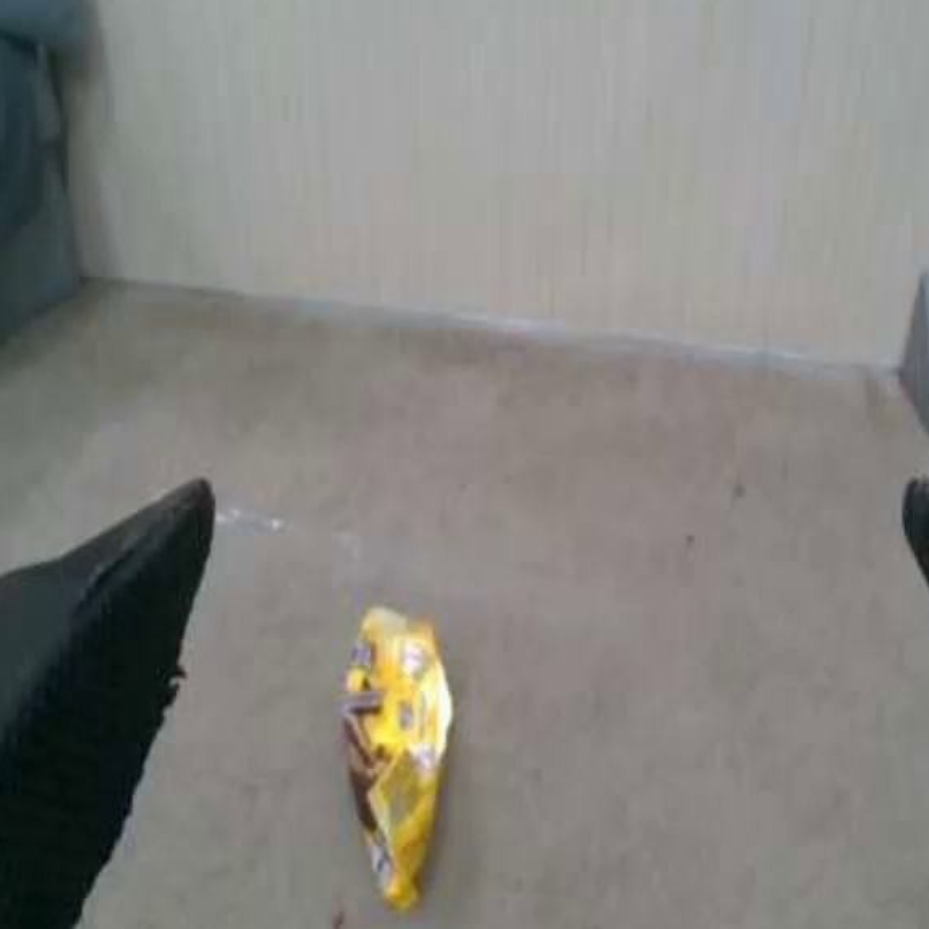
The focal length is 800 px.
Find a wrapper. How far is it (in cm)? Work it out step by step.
Location: (398, 748)
Opposite edges: (352, 759), (445, 759)
Apparent size = 445 - 352 = 93 px
Actual size: about 6.7 cm
Depth = focal length * actual size / apparent size = 800 * 6.7 / 93 = 57.6 cm
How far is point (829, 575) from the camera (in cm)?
72.4
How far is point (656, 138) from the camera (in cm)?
98.7
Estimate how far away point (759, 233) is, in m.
1.006
